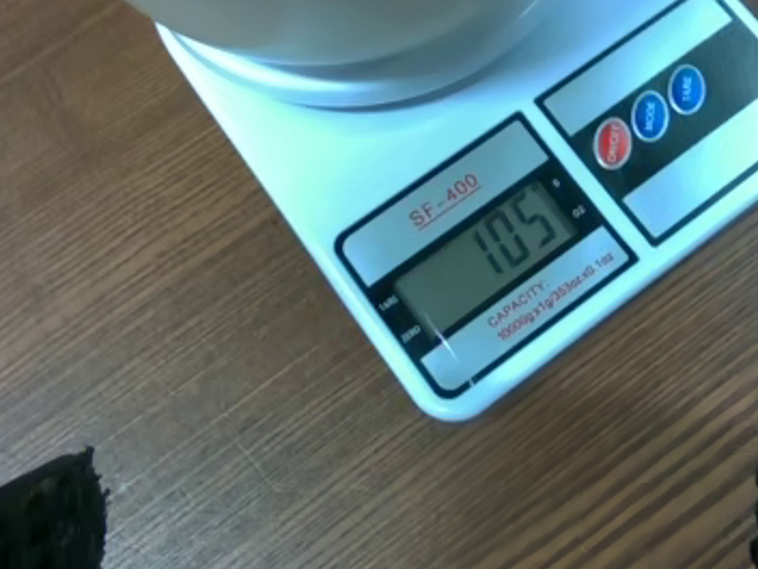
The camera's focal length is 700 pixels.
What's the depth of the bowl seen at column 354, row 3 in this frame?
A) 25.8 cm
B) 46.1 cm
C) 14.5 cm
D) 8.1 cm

C

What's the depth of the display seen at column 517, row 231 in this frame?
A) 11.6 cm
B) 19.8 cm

B

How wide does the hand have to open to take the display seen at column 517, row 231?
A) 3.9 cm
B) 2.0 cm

B

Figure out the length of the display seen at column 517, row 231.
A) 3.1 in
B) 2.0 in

B

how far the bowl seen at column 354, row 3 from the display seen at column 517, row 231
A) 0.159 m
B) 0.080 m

B

